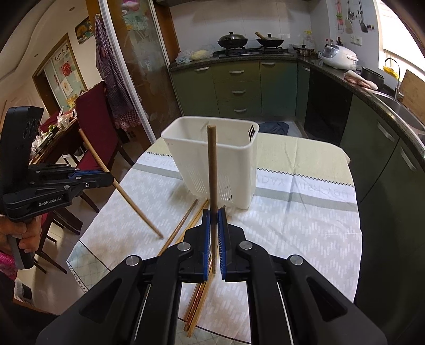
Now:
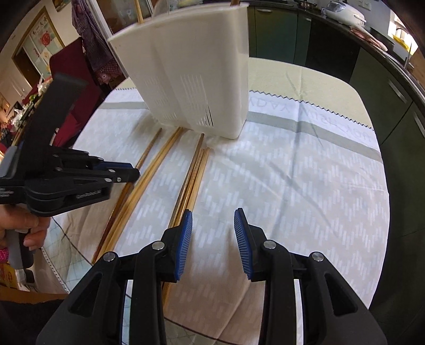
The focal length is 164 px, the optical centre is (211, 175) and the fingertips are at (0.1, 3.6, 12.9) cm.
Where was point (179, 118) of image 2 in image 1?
[208, 193]
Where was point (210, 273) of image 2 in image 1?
[230, 293]
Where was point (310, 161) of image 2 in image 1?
[296, 221]
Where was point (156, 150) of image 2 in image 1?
[192, 215]
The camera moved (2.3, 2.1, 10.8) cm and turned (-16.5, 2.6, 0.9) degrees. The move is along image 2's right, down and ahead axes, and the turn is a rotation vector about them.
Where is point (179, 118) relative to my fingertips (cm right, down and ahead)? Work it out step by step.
In image 1: (208, 193)
Lens distortion: too large to triangulate
Depth ≈ 20.6 cm
Right of the camera ≈ -4.2 cm
Down from the camera ≈ -7.5 cm
Offset = (right, down, depth) − fingertips = (-4.2, -7.5, 20.6) − (0.1, 3.6, 12.9) = (-4.3, -11.1, 7.7) cm
Between the fingers? no
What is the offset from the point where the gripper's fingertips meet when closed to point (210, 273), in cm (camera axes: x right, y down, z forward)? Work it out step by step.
In image 1: (230, 293)
Lens distortion: too large to triangulate
Depth ≈ 14.3 cm
Right of the camera ≈ -0.1 cm
Down from the camera ≈ 9.8 cm
Offset = (right, down, depth) − fingertips = (-0.1, 9.8, 14.3) − (0.1, 3.6, 12.9) = (-0.2, 6.2, 1.4) cm
Between the fingers? no
